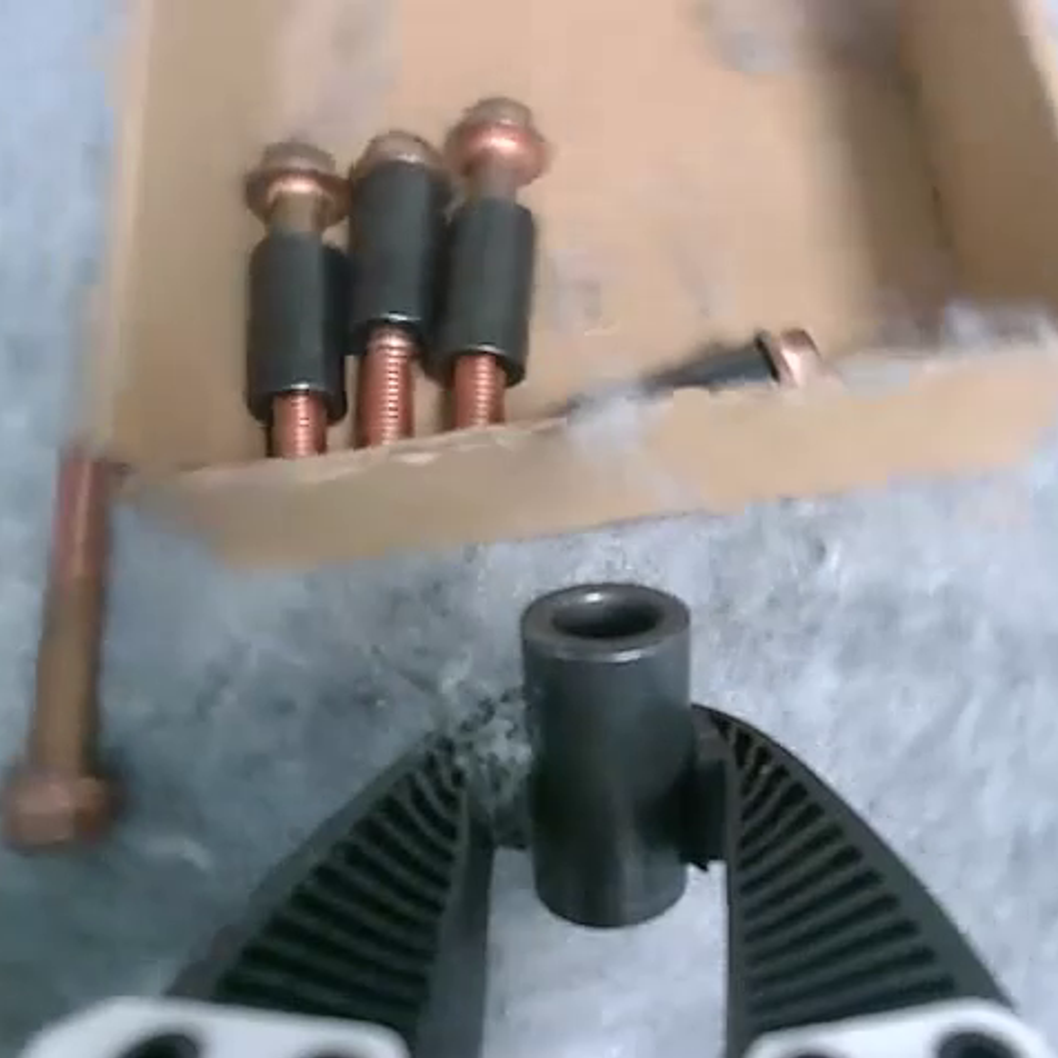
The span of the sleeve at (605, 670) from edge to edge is 19 mm.
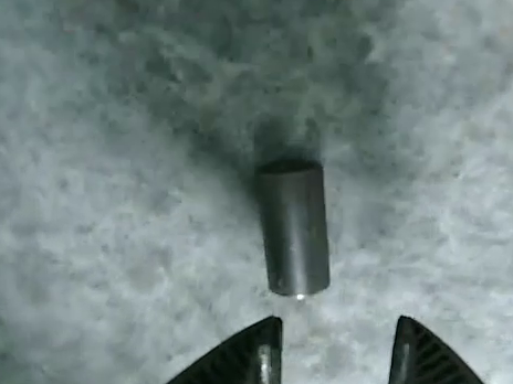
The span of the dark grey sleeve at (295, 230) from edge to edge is 18 mm.
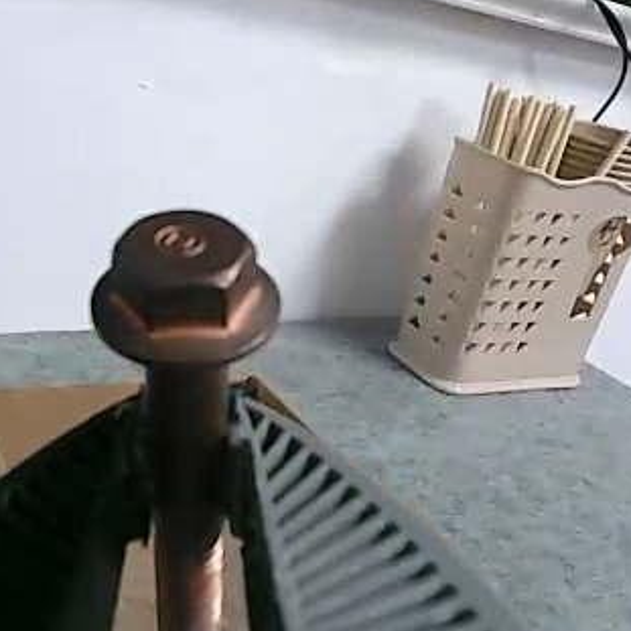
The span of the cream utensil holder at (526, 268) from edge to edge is 145 mm.
